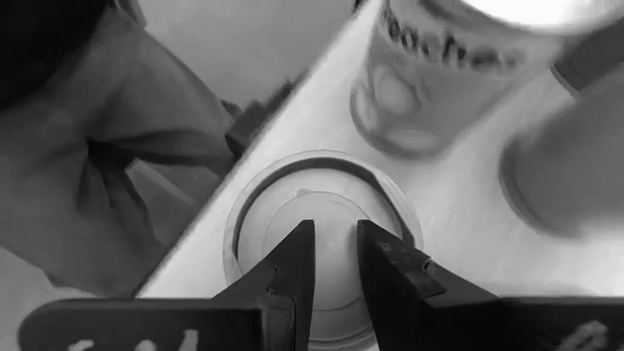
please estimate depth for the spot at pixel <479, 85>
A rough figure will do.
4in

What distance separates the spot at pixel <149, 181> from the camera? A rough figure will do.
36in

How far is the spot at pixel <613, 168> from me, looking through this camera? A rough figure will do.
4in

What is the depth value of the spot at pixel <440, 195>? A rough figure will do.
6in

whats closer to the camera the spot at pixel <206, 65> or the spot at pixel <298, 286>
the spot at pixel <298, 286>

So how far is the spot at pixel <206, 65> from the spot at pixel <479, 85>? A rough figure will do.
44in

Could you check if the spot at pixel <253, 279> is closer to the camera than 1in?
no

